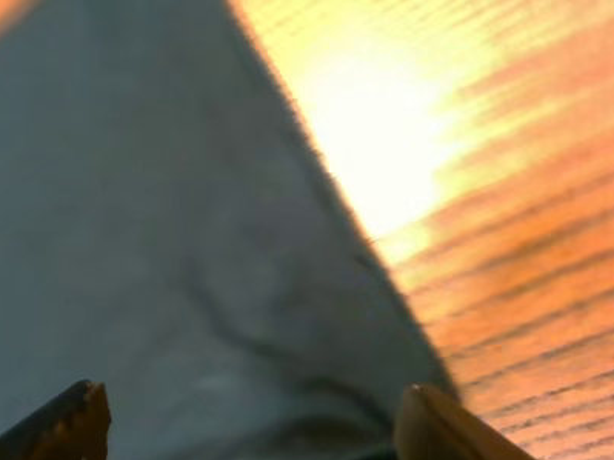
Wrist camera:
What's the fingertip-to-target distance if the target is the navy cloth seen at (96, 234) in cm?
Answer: 12.4 cm
